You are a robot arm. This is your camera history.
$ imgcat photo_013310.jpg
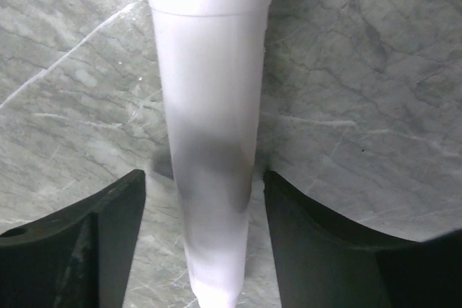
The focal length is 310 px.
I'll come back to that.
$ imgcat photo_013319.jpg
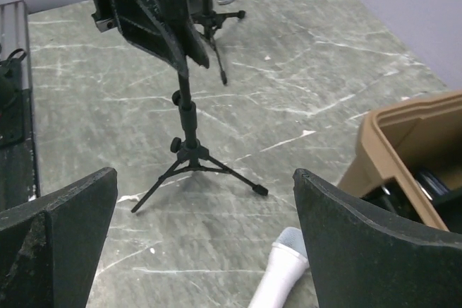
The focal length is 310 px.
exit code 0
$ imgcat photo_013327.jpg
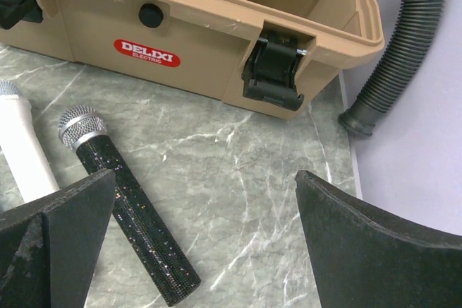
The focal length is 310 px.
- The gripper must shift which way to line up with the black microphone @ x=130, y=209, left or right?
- left
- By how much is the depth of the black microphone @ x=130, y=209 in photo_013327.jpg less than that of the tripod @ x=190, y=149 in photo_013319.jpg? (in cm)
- 9.0 centimetres
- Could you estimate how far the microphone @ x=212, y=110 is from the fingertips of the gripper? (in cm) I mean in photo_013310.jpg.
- 5.6 centimetres
